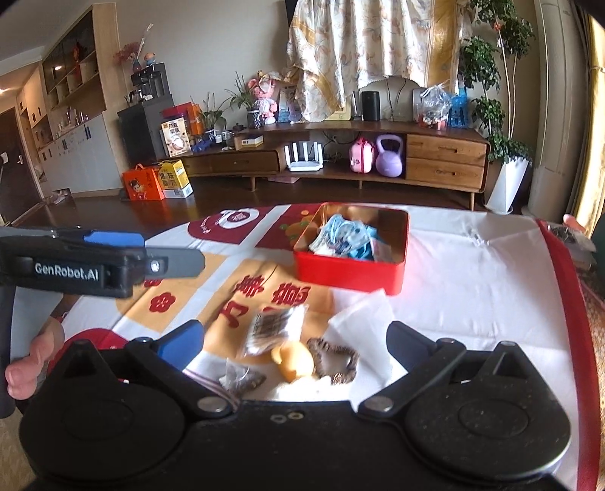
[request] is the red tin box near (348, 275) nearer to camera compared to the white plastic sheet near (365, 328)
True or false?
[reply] False.
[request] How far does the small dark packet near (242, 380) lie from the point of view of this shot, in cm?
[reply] It's 31.7 centimeters away.
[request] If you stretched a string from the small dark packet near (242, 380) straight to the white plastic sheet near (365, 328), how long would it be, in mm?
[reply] Around 168 millimeters.
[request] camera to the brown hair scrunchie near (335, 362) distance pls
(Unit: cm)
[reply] Estimated at 33.6 centimeters.
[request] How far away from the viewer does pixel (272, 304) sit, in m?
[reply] The camera is 0.441 meters from pixel (272, 304).
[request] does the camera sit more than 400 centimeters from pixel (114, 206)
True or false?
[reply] False.
